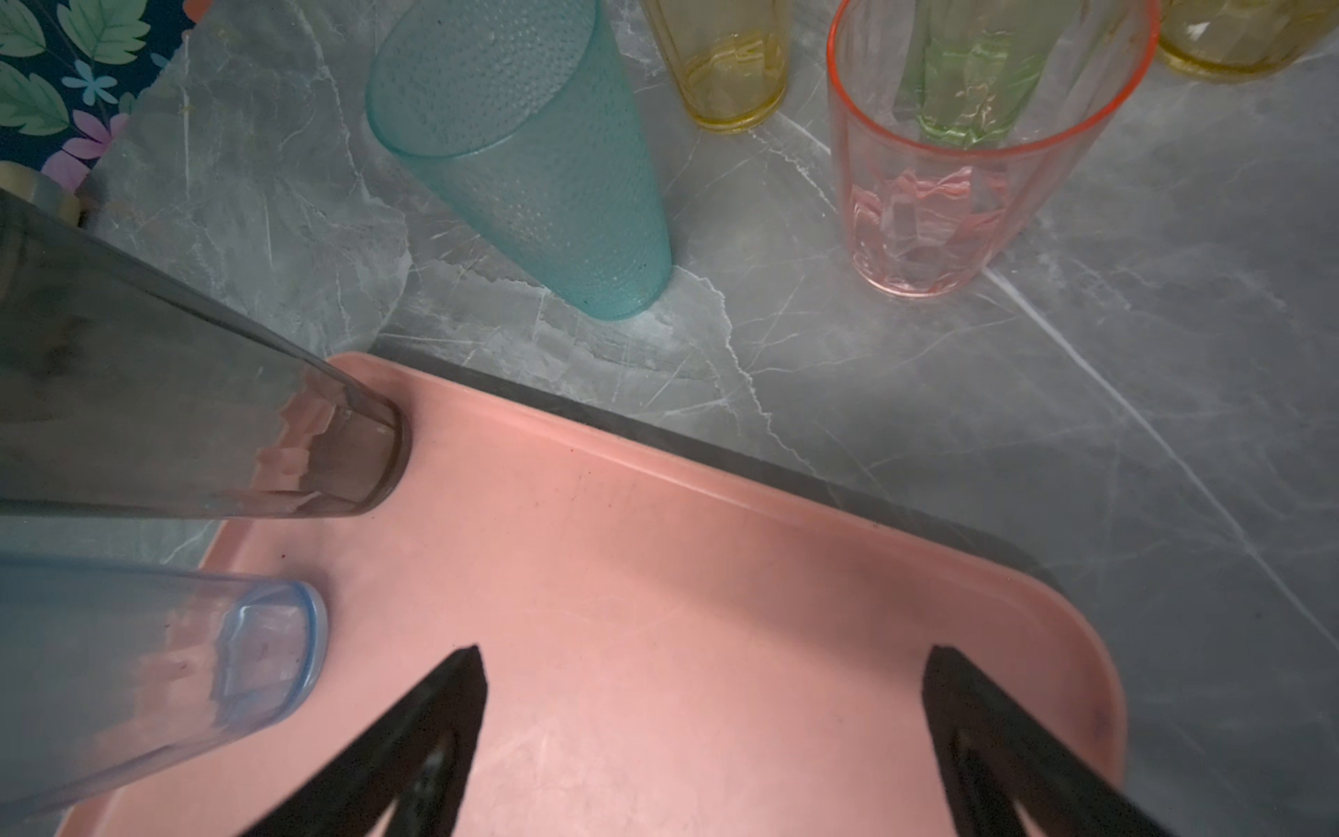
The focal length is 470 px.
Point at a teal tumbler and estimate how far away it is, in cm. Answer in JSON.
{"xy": [537, 134], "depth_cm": 13.1}
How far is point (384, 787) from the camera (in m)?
0.067
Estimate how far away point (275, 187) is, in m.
0.337
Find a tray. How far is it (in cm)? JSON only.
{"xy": [704, 626], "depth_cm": 18.6}
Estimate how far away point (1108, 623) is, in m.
0.161
